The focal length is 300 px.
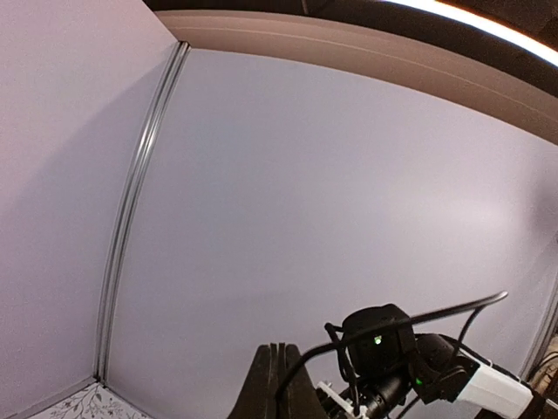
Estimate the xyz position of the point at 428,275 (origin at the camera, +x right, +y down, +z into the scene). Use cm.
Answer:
(30.7, 14.1, 53.4)

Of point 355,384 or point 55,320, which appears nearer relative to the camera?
point 355,384

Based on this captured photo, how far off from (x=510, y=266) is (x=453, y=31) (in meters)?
1.982

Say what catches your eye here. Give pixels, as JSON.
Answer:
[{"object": "cable", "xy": [392, 326]}]

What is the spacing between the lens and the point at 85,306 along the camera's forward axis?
1.949ft

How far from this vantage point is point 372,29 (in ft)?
6.061

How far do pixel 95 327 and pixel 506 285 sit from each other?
3.284 feet

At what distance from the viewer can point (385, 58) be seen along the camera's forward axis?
2.064m

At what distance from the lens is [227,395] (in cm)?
59.4

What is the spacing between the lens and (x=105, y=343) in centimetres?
65.6

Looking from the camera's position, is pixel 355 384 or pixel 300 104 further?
pixel 300 104

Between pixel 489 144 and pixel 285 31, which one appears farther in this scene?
pixel 285 31

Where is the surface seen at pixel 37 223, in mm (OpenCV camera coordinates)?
(-444, 33, 431)

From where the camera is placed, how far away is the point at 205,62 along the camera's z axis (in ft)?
2.192

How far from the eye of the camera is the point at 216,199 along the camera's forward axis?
632 millimetres

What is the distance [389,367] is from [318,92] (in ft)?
1.767

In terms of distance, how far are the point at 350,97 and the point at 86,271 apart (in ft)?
2.342

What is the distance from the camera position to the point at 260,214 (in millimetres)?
611
